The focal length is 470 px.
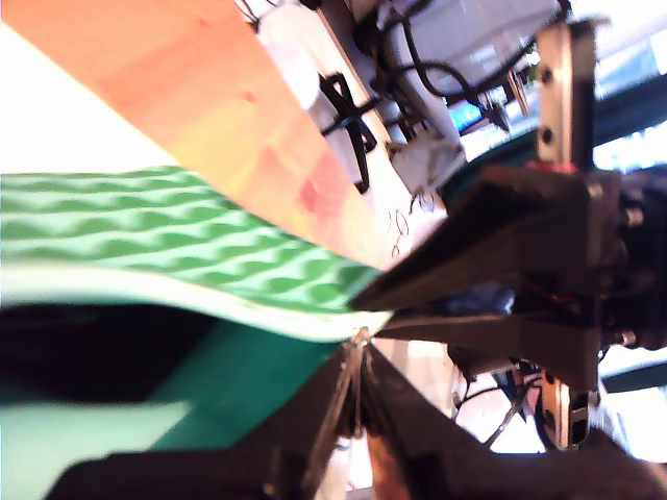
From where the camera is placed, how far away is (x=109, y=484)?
0.054m

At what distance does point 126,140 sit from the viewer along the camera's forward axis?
0.252 metres

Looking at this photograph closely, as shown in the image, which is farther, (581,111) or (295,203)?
(295,203)

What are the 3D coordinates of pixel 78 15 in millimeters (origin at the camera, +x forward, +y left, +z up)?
(251, 139, 128)

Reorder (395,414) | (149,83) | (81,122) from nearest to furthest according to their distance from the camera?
(395,414) → (81,122) → (149,83)

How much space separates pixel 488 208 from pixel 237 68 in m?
0.244

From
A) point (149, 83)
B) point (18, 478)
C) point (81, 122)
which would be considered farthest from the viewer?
point (149, 83)

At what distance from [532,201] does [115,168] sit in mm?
200

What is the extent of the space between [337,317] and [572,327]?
0.093 metres

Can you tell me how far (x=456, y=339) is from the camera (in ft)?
0.625

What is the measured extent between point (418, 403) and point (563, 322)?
0.391ft

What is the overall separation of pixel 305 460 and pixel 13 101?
0.705 feet

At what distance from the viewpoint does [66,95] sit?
9.03 inches

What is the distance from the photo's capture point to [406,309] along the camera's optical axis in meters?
0.192

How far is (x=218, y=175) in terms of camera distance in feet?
1.007

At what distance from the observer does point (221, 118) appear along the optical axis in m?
0.328

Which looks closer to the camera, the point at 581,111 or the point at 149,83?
the point at 581,111

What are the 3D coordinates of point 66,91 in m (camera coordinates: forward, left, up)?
(0.230, 0.133, 0.080)

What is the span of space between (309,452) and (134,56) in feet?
0.900

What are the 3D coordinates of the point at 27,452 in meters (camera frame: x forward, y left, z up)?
(0.136, 0.090, -0.057)

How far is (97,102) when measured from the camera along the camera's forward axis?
0.244 metres

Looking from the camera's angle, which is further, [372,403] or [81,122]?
[81,122]

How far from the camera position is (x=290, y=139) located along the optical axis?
39.9cm
